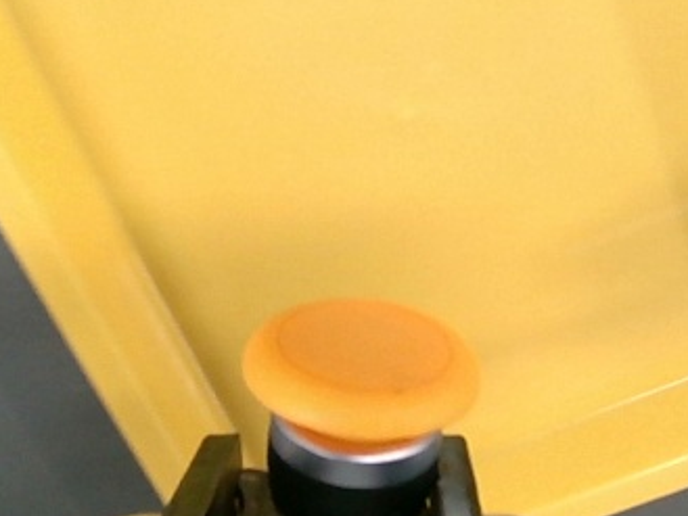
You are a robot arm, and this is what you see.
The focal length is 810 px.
I'd like the distance from the camera to pixel column 565, row 381.
315 mm
between pixel column 461, row 506 and pixel column 567, row 316 which is further from camera
Pixel column 567, row 316
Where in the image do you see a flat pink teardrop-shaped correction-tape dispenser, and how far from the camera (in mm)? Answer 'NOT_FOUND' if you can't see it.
NOT_FOUND
How far from the camera would you say the orange cap at column 360, row 366 is? Answer 'NOT_FOUND' if you can't see it.
137 mm
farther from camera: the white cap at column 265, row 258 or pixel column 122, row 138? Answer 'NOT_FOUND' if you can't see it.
NOT_FOUND
